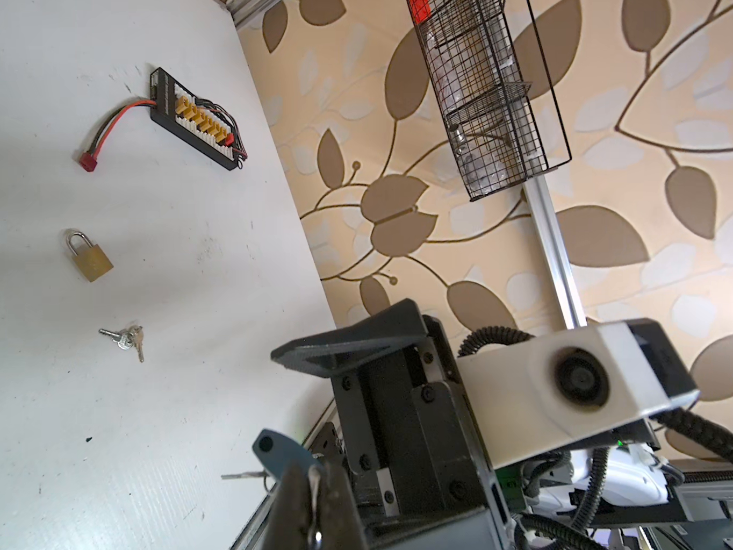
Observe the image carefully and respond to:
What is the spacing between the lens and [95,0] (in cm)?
37.7

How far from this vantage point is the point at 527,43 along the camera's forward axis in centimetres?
61.3

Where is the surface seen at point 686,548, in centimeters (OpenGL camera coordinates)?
(51.9, -42.3, -66.6)

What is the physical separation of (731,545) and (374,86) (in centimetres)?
93.4

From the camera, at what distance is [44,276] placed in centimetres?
25.7

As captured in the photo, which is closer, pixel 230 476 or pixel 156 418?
pixel 156 418

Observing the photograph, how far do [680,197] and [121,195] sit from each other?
77.1 centimetres

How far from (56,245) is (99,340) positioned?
0.273ft

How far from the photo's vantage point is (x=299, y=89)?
736 millimetres

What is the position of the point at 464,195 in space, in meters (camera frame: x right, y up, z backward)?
(0.172, 0.134, -0.694)

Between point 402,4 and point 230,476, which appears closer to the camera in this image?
point 230,476

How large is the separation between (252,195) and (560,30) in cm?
53.8

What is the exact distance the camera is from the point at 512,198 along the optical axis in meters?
0.675

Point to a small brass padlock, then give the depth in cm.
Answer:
(90, 258), 28.8 cm

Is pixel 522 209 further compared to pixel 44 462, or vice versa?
pixel 522 209

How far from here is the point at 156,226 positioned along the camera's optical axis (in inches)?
14.80

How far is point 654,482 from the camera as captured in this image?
1.402 ft

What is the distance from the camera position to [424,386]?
0.180m
